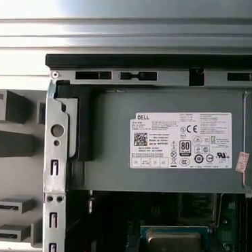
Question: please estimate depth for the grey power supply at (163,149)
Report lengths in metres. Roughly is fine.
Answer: 0.21

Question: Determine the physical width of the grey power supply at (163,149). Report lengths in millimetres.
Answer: 78

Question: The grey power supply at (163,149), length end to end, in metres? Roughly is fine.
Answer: 0.12

